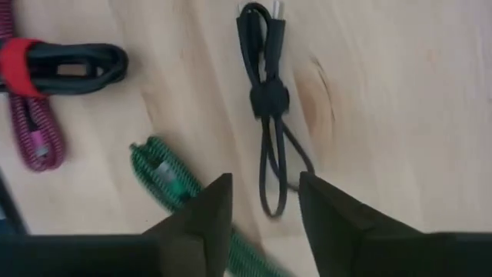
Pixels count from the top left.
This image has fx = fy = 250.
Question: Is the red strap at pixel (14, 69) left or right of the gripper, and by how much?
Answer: To be in line with the red strap at pixel (14, 69), the fingertips should slide 135 mm to the left.

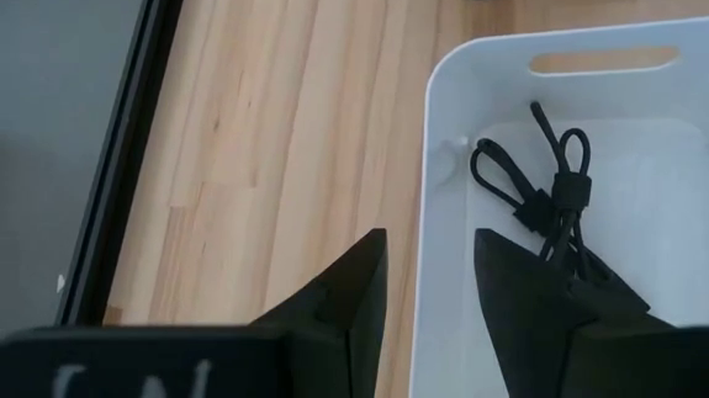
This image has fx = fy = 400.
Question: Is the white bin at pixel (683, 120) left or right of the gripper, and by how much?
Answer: To be in line with the white bin at pixel (683, 120), the fingertips should slide 135 mm to the right.

